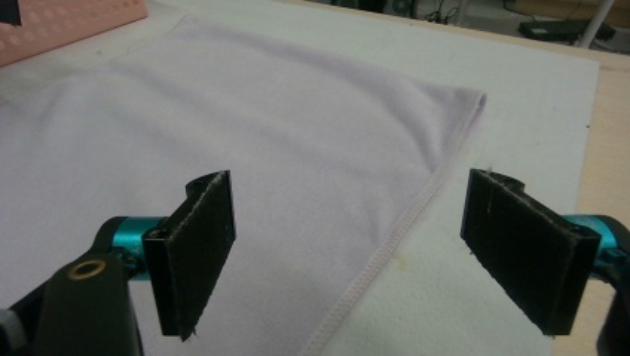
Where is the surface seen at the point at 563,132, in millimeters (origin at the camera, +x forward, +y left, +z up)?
(238, -186, 33)

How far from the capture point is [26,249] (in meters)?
0.19

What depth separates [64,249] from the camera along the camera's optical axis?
0.18 meters

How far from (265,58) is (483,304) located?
0.998ft

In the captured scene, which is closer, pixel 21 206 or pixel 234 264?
pixel 234 264

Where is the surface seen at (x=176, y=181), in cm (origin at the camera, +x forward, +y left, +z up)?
(22.1, 9.5, -0.3)

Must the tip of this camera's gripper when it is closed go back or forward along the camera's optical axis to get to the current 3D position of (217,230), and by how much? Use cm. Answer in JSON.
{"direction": "back", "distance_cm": 2.1}

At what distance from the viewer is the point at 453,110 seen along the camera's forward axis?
0.865ft

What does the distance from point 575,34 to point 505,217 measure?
7.104 feet

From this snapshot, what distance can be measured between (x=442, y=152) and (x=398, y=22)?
0.25 m

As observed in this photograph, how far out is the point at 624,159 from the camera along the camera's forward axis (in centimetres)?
24.1

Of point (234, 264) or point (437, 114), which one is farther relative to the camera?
point (437, 114)

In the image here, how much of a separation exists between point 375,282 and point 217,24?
1.325 ft

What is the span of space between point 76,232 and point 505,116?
31.3 centimetres

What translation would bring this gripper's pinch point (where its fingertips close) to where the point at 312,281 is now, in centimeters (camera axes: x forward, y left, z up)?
(5.2, 1.0, -4.6)

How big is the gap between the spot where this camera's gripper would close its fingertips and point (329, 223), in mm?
80

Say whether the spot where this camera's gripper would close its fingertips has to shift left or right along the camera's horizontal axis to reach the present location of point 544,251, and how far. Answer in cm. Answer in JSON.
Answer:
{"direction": "right", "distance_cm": 4.0}

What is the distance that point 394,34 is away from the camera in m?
0.38

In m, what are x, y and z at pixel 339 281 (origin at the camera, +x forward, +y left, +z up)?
(0.164, -0.013, -0.053)

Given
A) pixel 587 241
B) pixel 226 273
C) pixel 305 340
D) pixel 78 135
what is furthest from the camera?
pixel 78 135

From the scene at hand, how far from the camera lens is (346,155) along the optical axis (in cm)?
23.1

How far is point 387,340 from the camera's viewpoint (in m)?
0.14

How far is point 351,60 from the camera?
0.34 metres

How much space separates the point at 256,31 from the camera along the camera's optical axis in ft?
1.34

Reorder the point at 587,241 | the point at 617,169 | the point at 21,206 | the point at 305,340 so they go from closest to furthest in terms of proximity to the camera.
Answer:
the point at 587,241 < the point at 305,340 < the point at 21,206 < the point at 617,169

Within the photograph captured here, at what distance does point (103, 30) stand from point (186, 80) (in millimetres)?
215

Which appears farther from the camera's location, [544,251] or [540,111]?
[540,111]
